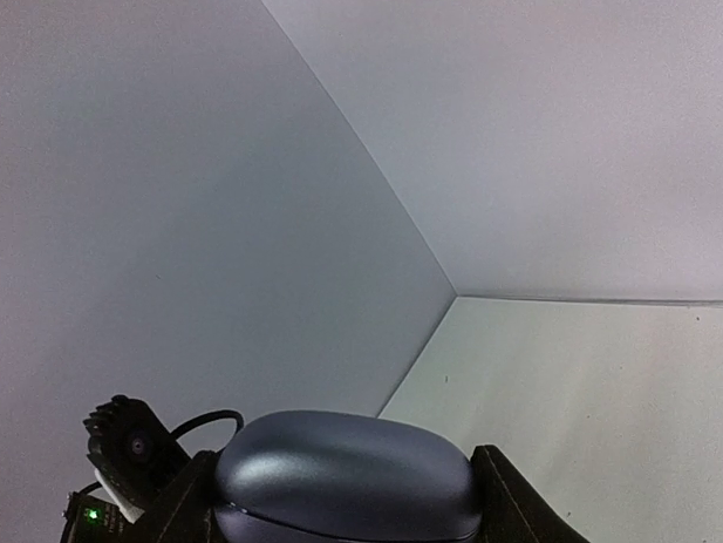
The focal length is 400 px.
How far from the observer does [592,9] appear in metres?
0.325

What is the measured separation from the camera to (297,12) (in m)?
0.544

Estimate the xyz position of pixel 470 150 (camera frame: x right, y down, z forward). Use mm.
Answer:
(165, -181, 575)

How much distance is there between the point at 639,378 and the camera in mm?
459

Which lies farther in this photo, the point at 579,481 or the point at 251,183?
the point at 251,183

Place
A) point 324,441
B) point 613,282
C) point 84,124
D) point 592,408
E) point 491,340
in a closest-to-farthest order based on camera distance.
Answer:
point 324,441 → point 84,124 → point 592,408 → point 613,282 → point 491,340

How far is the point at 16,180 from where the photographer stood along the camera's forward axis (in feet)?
1.160

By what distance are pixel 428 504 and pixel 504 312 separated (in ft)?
2.293

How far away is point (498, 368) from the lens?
25.01 inches

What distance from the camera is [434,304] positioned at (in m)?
0.808

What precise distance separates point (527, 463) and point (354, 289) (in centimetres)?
39.1

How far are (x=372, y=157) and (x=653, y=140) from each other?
1.539ft

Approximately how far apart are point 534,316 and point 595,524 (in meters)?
0.389

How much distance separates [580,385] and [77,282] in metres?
0.693

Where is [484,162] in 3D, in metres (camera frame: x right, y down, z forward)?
(0.187, -0.164, 0.577)

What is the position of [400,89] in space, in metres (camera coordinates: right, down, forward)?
(0.060, -0.273, 0.565)

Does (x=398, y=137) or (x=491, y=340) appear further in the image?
(x=491, y=340)

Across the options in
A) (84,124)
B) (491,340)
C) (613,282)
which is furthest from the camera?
(491,340)

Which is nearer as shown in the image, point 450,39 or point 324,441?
point 324,441

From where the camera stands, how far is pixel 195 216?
0.510 m

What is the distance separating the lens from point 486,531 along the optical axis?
82 mm

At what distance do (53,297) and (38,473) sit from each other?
9.24 inches

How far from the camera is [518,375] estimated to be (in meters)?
0.599
